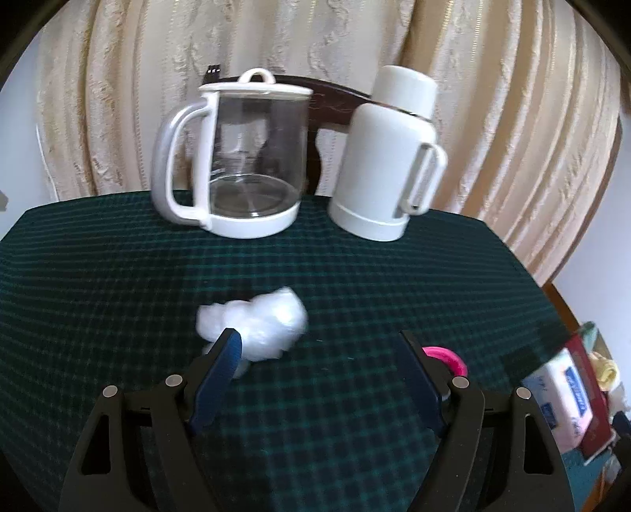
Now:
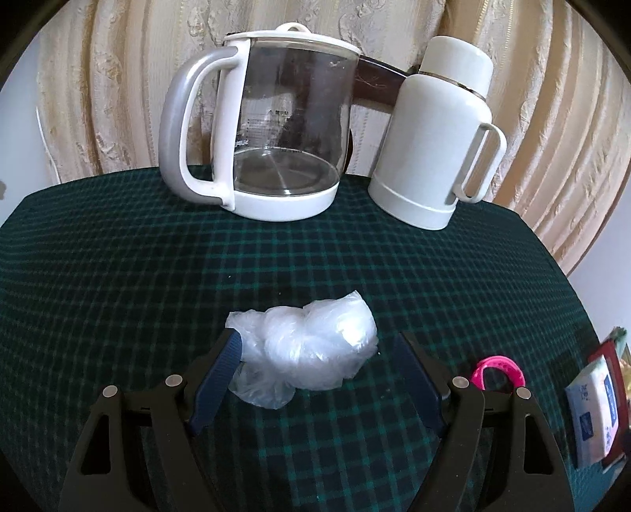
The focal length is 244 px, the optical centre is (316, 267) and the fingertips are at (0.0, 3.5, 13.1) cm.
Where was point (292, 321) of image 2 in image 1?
[242, 308]
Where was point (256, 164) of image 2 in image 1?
[230, 190]
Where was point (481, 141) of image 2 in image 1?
[423, 159]
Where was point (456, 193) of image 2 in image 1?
[402, 208]
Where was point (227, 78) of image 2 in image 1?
[202, 123]
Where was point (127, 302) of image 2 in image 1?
[125, 302]
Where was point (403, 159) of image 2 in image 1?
[354, 180]
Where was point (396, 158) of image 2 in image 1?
[348, 180]
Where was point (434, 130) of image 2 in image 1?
[378, 154]
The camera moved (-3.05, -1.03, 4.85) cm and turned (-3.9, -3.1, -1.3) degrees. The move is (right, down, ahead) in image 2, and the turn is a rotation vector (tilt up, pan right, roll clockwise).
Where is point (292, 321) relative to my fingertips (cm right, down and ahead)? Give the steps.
In image 1: (242, 308)
Lens distortion: too large to triangulate
Estimated depth: about 11.8 cm
Right of the camera = (x - centre x) * depth / focal length = (292 - 316) * 11.8 / 244 = -1.2 cm
Down from the camera = (y - centre y) * depth / focal length = (321 - 267) * 11.8 / 244 = 2.6 cm
From the fingertips = (right, down, depth) - fingertips = (-1.2, 2.6, 11.8) - (0.0, 3.5, 13.1) = (-1.2, -0.9, -1.3) cm
Is that point where the fingertips would close? maybe
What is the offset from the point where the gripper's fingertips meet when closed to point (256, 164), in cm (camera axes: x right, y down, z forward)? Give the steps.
In image 1: (230, 190)
Lens distortion: too large to triangulate
Estimated depth: about 20.1 cm
Right of the camera: about -5.4 cm
Down from the camera: about -9.3 cm
From the fingertips = (right, down, depth) - fingertips = (-5.4, -9.3, 20.1) - (0.0, 3.5, 13.1) = (-5.4, -12.8, 7.0) cm
Is that point where the fingertips would close? no
